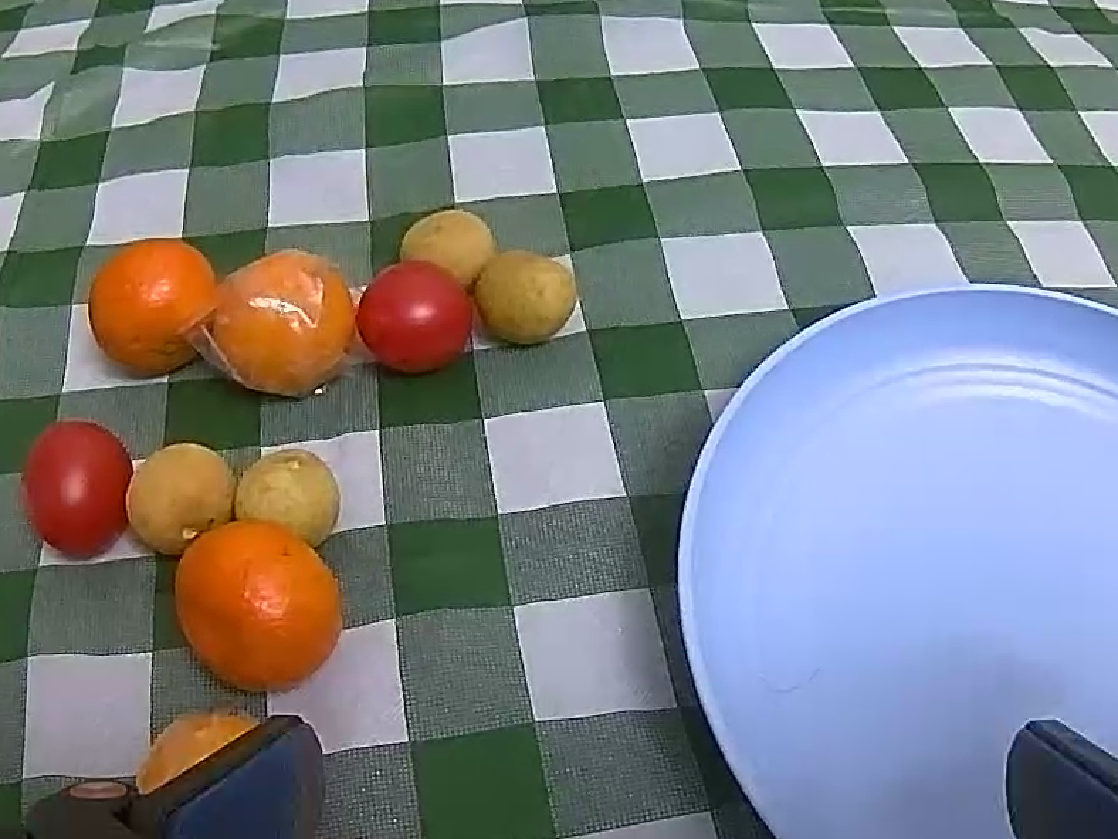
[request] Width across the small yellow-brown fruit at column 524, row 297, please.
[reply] About 27 mm.
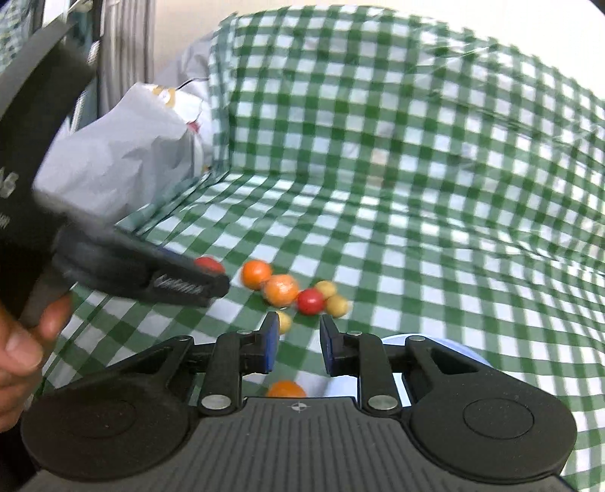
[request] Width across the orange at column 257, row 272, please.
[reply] About 33 mm.
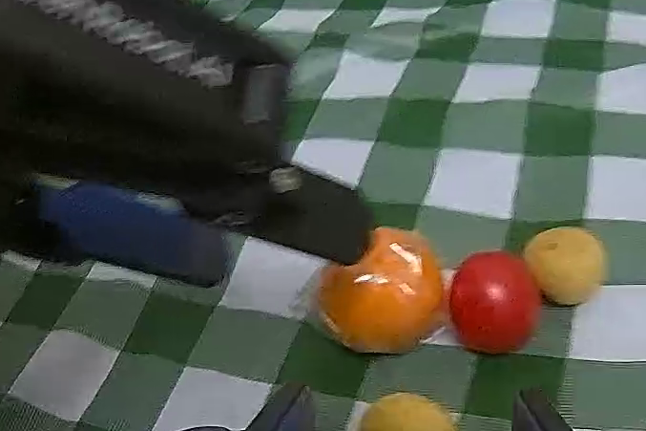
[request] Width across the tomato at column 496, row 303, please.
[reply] About 28 mm.
